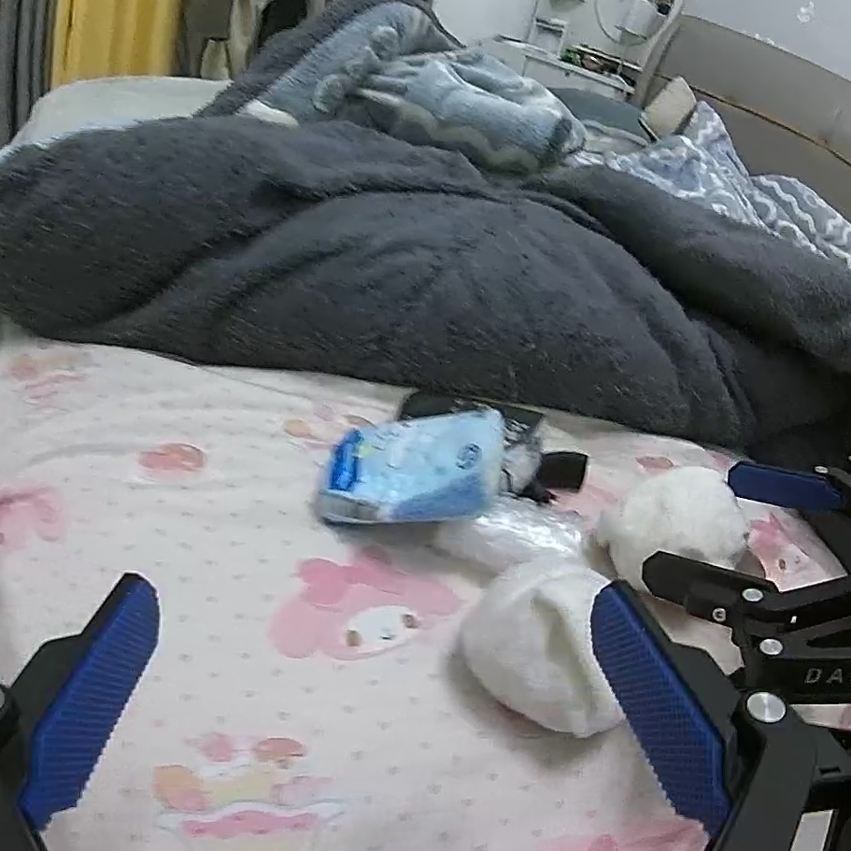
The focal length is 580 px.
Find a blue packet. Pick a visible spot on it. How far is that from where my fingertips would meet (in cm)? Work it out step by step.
Where the fingertips would meet: at (371, 575), depth ≈ 13.1 cm
Blue packet: at (430, 469), depth ≈ 22.7 cm
Forward = object depth - fingertip depth = 22.7 - 13.1 = 9.6 cm
Right of the fingertips ≈ 2.3 cm
Down from the fingertips ≈ -1.7 cm
Straight-line distance = √(forward² + right² + down²) = √(9.6² + 2.3² + (-1.7)²) = 10.0 cm
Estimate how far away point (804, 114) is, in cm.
123.6
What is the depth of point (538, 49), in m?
2.010
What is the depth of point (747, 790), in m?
0.051
